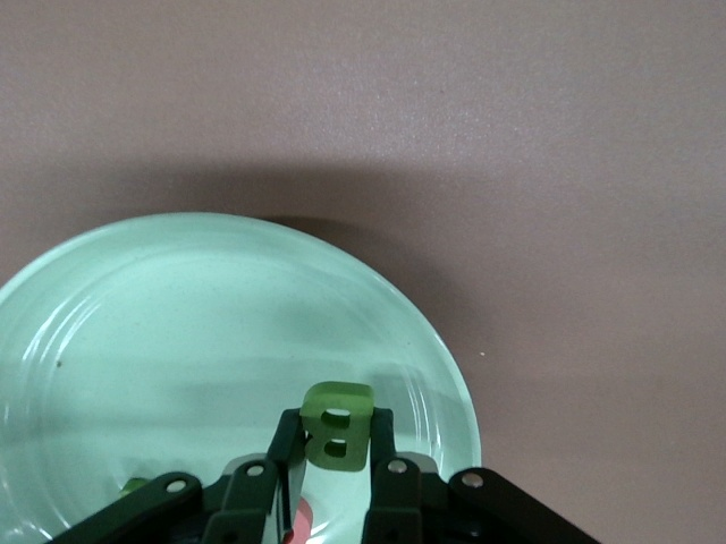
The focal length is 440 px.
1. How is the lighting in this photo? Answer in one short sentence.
The lighting is rather dim, with a soft shadow beside the plate.
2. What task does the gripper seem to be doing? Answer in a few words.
Holding a green object over a plate
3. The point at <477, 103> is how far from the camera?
~6.2 inches
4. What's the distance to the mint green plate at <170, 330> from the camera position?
~6.8 inches
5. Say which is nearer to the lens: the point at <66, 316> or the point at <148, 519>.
The point at <148, 519>
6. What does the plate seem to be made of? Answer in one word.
Plastic
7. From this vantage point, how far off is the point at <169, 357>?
~6.9 inches
